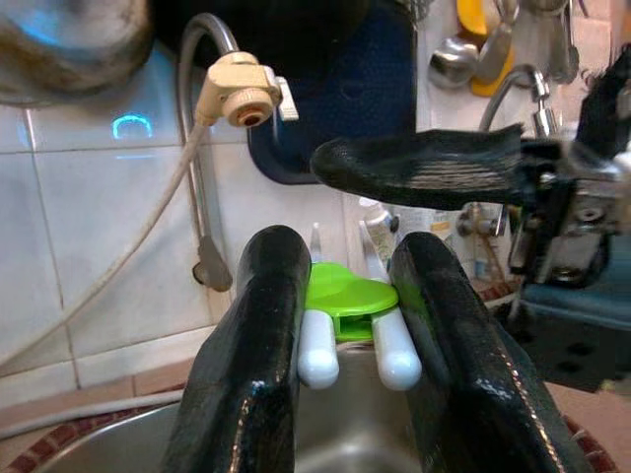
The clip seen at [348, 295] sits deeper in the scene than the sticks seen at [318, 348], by 0.02 m.
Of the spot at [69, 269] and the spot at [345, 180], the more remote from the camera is the spot at [69, 269].
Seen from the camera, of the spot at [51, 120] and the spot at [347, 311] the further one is the spot at [51, 120].
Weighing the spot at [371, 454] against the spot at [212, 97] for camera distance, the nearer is the spot at [212, 97].
